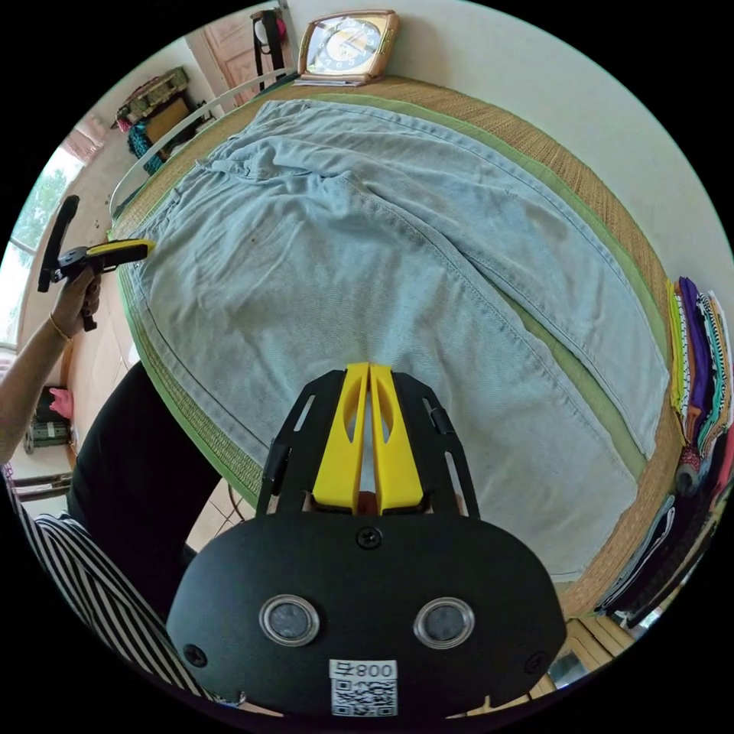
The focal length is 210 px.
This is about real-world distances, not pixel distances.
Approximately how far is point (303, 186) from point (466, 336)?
0.910ft

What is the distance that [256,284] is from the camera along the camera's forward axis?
0.661 ft

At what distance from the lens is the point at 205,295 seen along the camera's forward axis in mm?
203

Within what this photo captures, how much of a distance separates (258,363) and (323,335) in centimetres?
7.1

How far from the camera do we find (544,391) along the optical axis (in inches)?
7.29

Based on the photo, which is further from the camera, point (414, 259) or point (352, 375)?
point (414, 259)

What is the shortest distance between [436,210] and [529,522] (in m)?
0.386

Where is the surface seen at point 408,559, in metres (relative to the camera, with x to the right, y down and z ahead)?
(0.009, 0.045, 0.039)

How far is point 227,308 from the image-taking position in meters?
0.200

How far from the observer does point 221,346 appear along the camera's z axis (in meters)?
0.197

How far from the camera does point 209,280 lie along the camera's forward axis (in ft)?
0.672

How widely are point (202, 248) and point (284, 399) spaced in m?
0.247

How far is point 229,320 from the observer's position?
0.652ft

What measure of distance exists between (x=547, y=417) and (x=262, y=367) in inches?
11.98

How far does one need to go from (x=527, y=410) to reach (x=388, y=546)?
212 millimetres

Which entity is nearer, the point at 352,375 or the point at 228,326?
the point at 352,375

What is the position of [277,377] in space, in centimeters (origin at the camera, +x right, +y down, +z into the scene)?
(-8.9, 0.5, 19.3)

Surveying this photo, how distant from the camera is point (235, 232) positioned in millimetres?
208

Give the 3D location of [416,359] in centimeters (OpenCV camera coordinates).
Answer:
(4.1, -1.1, 18.8)

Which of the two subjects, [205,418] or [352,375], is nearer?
[352,375]

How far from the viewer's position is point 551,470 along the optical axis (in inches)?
7.02
